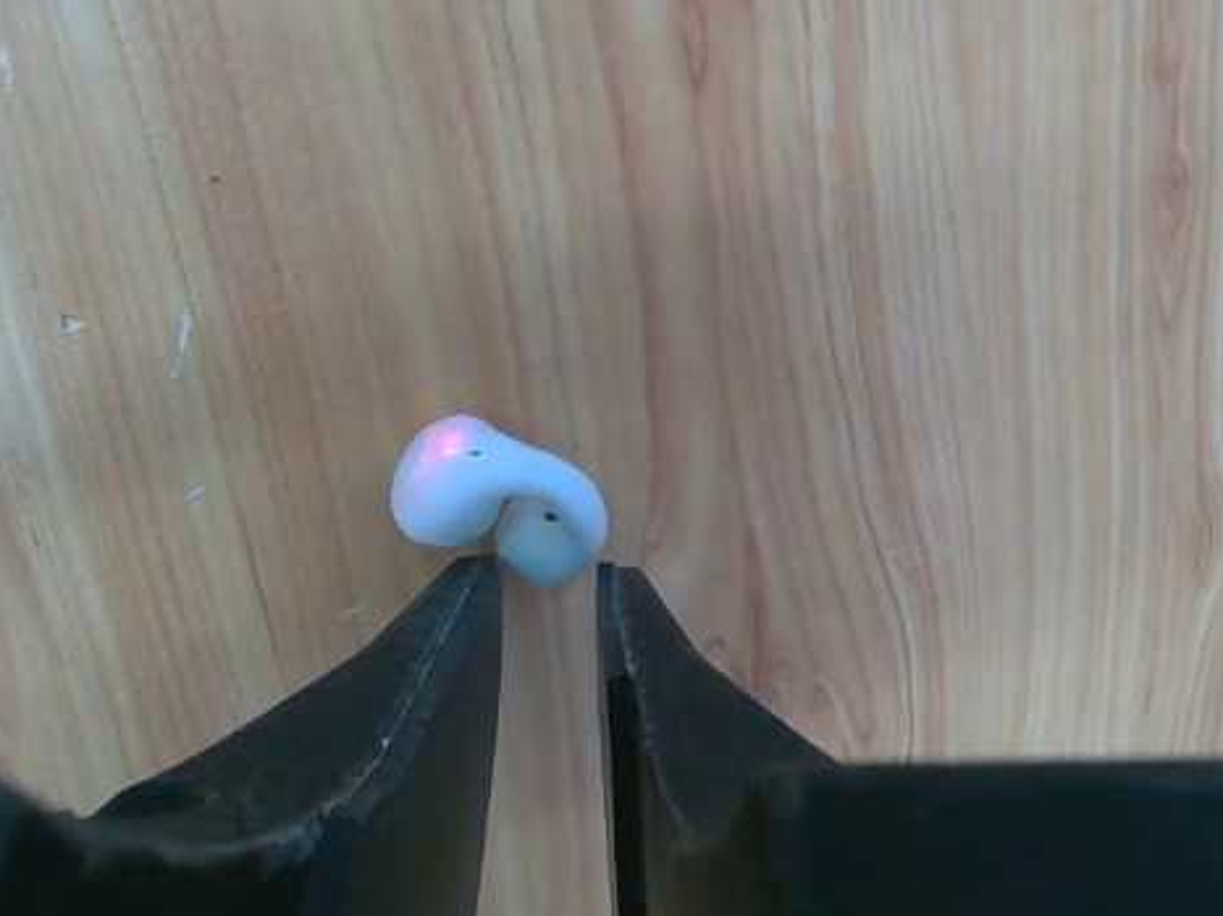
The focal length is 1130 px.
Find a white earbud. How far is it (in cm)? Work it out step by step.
Position in the image: (484, 481)
Opposite edges: (402, 456), (594, 553)
Size in the image = sqrt((594 - 402)^2 + (553 - 456)^2) = 215 px
Real size: about 2.9 cm
Depth = focal length * real size / size in the image = 1130 * 2.9 / 215 = 15.2 cm
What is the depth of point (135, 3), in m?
0.120
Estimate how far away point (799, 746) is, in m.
0.087
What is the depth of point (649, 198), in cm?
14.5
